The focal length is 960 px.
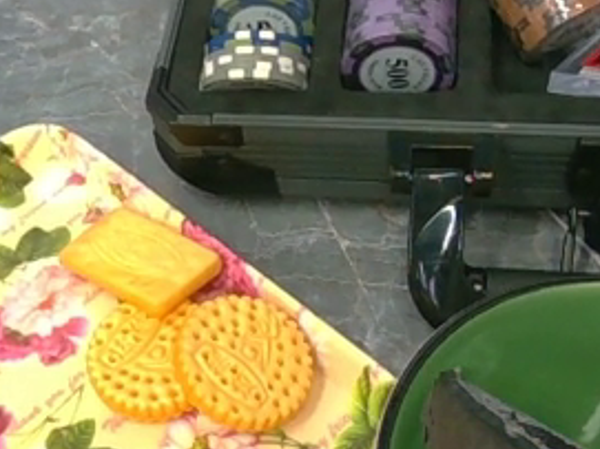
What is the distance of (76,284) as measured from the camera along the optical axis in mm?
359

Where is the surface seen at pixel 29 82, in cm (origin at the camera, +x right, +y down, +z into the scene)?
(-12.4, -6.5, 43.1)

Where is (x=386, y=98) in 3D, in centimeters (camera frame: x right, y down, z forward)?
(2.9, -4.4, 34.7)

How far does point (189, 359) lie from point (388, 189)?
10.3 centimetres

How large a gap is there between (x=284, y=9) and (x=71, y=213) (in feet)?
0.377

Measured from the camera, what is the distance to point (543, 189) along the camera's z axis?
1.147 feet

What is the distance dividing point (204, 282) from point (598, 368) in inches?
5.76

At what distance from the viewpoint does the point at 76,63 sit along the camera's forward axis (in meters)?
0.437

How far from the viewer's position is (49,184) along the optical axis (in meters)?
0.391

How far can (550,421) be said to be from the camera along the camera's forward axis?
0.264 m

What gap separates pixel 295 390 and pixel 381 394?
0.096 ft

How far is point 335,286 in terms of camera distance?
360 mm

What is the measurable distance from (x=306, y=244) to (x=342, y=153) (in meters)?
0.041

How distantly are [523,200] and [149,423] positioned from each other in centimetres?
15.4

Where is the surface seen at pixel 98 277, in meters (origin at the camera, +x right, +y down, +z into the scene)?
(-0.074, 0.020, 0.344)

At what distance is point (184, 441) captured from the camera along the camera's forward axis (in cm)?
31.9

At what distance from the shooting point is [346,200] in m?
0.383

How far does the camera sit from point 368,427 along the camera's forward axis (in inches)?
12.67
